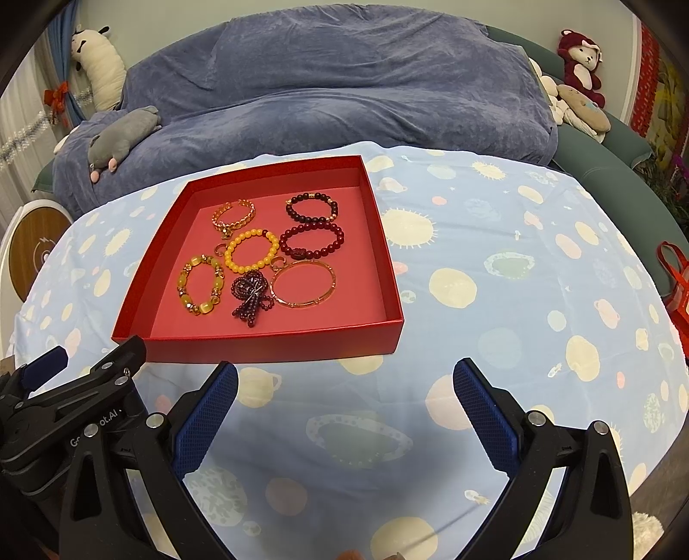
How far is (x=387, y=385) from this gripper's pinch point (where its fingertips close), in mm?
72

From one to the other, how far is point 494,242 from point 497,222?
1.67 inches

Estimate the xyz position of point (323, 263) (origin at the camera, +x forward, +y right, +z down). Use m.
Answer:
(0.255, -0.022, -0.026)

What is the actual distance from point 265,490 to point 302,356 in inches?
4.13

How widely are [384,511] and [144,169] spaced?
3.724 feet

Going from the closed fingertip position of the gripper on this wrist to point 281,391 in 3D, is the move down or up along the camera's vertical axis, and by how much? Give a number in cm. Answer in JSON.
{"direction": "down", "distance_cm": 3.9}

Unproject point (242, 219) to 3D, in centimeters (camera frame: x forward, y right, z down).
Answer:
(29.7, -12.5, -8.4)

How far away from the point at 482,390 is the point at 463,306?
0.511ft

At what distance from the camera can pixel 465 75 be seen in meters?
0.80

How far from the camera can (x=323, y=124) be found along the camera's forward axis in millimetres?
721

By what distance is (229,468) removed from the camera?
0.15 meters

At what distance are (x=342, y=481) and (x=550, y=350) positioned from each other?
20.8cm

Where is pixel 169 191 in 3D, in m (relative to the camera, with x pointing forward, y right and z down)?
(0.390, -0.325, -0.181)

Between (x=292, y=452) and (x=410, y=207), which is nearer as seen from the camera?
(x=292, y=452)

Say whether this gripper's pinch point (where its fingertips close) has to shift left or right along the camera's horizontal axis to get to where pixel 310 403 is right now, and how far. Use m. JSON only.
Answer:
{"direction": "left", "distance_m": 0.027}

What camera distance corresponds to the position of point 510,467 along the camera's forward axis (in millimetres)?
52

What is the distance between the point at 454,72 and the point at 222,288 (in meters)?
1.26

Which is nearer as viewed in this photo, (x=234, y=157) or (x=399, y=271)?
(x=399, y=271)

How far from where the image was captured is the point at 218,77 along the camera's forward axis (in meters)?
0.86

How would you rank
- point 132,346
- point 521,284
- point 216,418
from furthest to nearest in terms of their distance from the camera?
point 521,284
point 132,346
point 216,418

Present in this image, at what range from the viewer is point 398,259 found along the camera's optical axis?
0.26m

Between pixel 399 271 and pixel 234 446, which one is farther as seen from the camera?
pixel 399 271

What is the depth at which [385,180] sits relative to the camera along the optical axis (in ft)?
1.13

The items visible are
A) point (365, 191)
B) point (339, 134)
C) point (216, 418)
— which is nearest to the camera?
point (216, 418)

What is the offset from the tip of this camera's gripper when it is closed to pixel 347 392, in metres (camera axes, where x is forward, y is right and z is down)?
(0.055, 0.000, 0.038)

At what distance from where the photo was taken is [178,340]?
159 mm

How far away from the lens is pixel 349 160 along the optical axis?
307 millimetres
